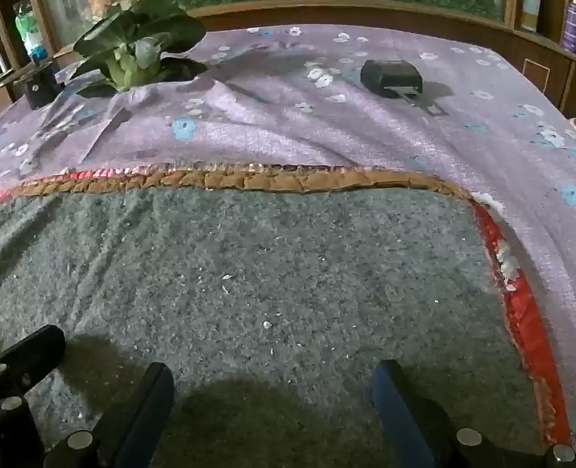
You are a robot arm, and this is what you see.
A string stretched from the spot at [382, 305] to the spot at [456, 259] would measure 45 millimeters.
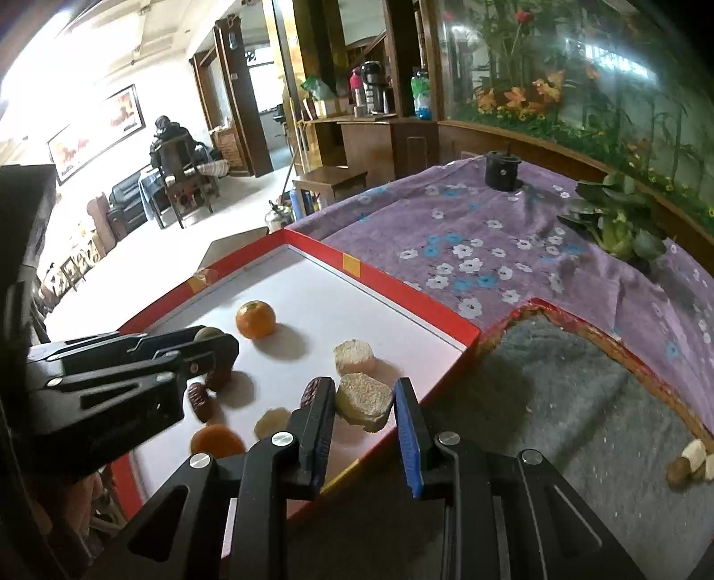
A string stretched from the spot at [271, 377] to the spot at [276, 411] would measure 48 millimeters.
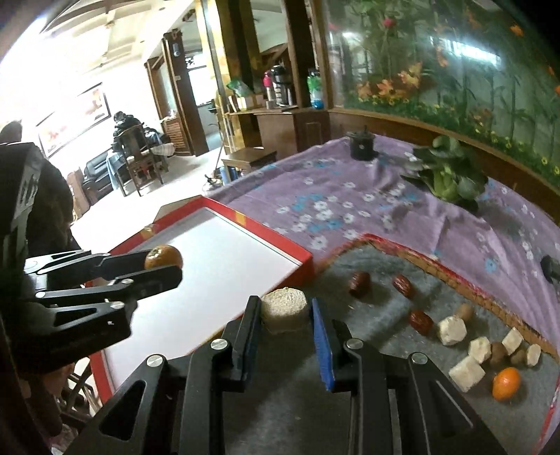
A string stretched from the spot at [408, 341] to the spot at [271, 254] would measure 185 millimeters.
